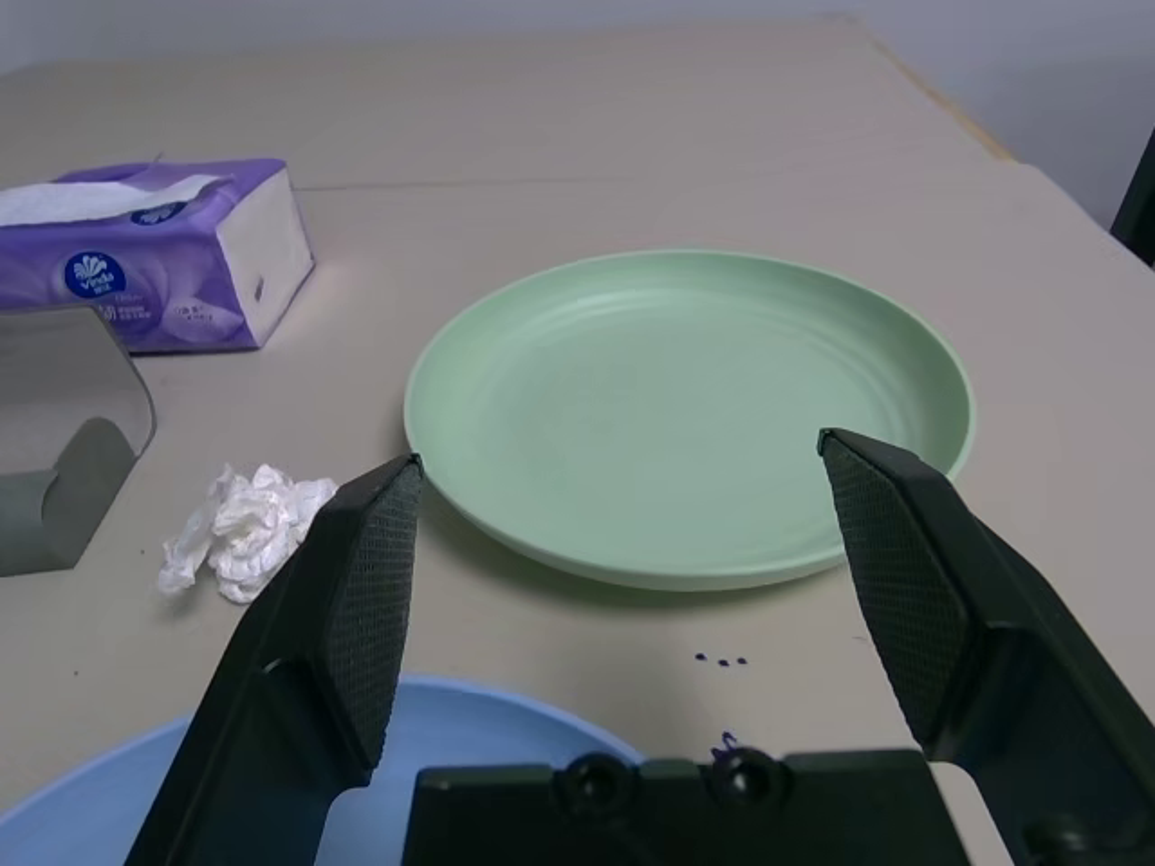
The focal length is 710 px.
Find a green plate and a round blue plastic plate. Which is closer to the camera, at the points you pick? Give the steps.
Green plate: pixel (619, 414), depth ≈ 26.9 cm
Round blue plastic plate: pixel (452, 722), depth ≈ 16.7 cm
Comparison: 16.7 < 26.9
Closer: round blue plastic plate
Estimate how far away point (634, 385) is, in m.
0.28
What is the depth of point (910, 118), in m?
0.52
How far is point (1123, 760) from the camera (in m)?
0.06
